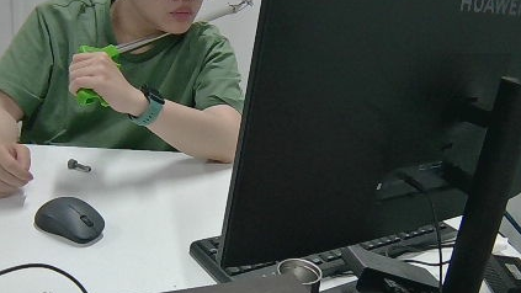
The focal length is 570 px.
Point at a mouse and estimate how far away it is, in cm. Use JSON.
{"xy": [65, 217], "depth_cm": 80.7}
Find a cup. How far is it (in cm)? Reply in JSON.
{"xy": [306, 270], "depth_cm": 71.8}
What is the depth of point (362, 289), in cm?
70.9
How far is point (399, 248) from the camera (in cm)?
88.7
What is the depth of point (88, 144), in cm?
115.8
